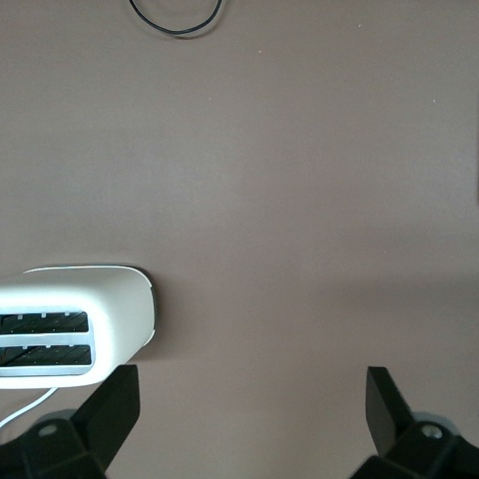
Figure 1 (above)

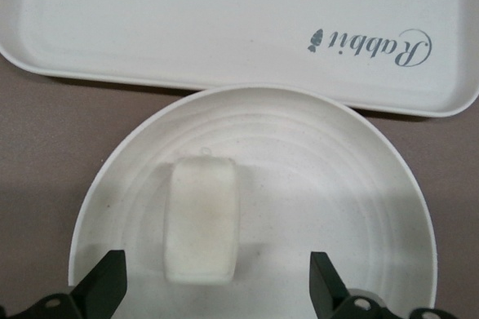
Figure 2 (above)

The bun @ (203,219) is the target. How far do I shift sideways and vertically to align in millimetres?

left: 6 mm, up: 30 mm

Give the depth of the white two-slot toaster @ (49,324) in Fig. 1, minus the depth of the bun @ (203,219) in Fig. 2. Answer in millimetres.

341 mm

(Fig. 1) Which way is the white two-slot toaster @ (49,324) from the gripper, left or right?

left

